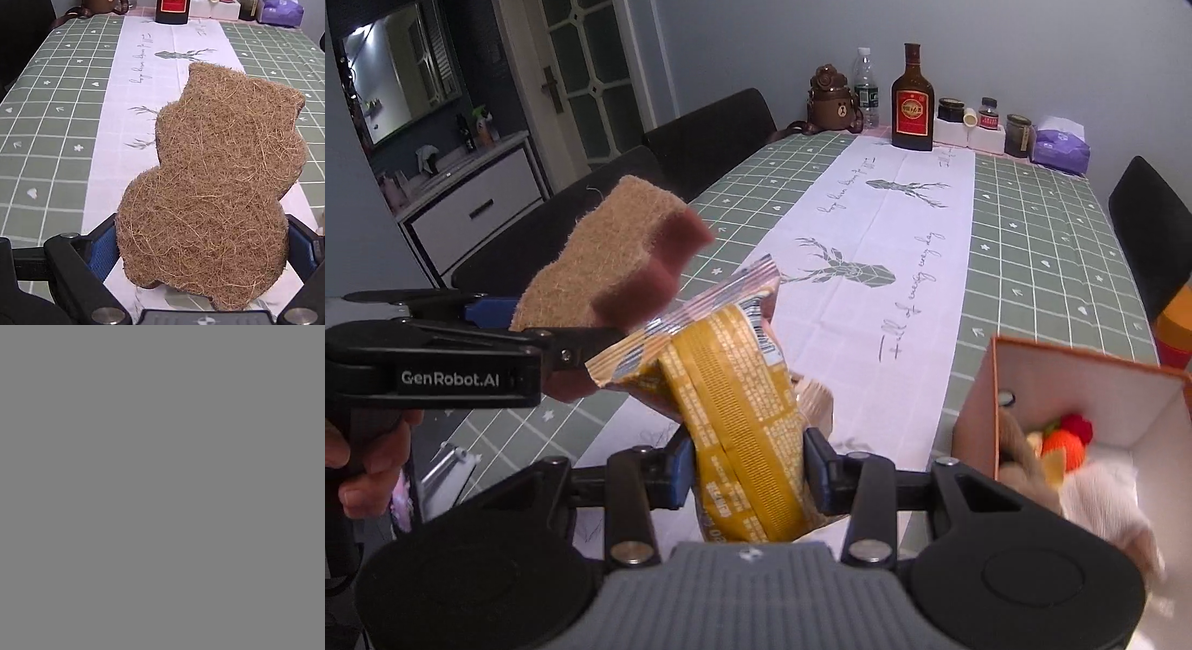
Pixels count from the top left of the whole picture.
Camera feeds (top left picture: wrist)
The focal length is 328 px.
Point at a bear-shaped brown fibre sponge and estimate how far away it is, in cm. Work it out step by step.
Location: (217, 183)
Edge pixels: (141, 173), (280, 201)
Apparent size = sqrt((280 - 141)^2 + (201 - 173)^2) = 142 px
Real size ≈ 6.1 cm
Distance = focal length * real size / apparent size = 328 * 6.1 / 142 = 14.1 cm
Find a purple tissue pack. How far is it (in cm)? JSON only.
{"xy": [281, 9], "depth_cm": 102.4}
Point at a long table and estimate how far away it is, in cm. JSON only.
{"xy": [37, 130], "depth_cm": 46.9}
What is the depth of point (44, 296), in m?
0.27
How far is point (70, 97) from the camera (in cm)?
55.0
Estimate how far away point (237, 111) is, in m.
0.15
